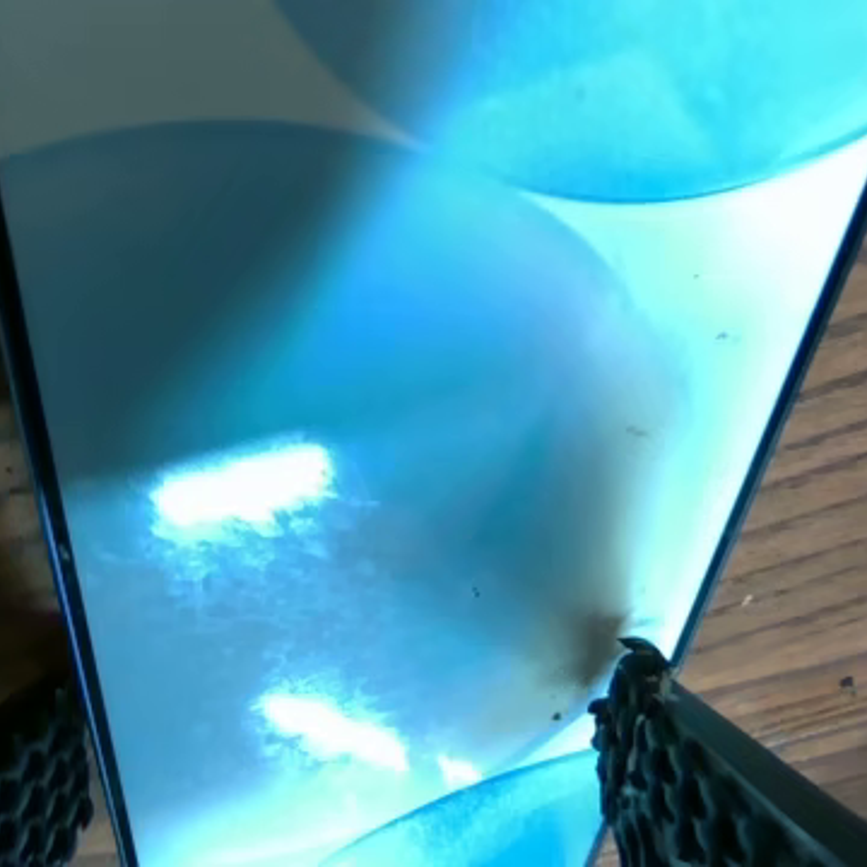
What's the left-right, up-down, front-back correction to get the jaws on the phone? Use mm. Roughly is fine. Answer in JSON. Use signs: + is left and down and forward.
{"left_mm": -10, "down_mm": -57, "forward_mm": -3}
